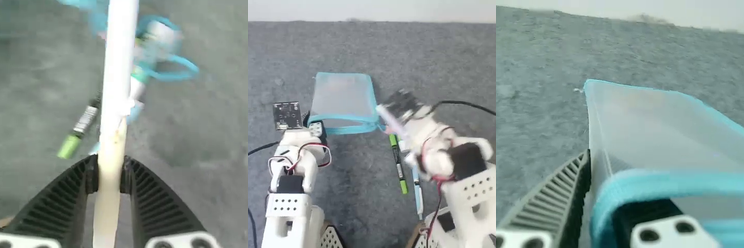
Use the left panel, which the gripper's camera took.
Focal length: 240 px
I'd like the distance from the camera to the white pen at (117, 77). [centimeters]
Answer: 11.7 cm
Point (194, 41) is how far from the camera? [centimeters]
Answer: 25.6 cm
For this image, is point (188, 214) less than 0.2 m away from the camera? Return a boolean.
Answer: True
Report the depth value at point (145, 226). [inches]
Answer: 3.4 in
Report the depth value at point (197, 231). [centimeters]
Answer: 8.2 cm
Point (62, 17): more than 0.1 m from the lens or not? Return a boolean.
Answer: True
